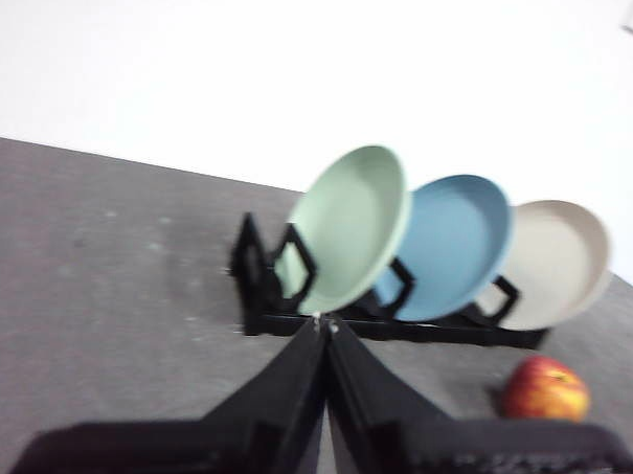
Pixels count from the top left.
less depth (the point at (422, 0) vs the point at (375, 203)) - the point at (375, 203)
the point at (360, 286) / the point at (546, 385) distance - 19.5 centimetres
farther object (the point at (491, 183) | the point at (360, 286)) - the point at (491, 183)
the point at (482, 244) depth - 52.2 centimetres
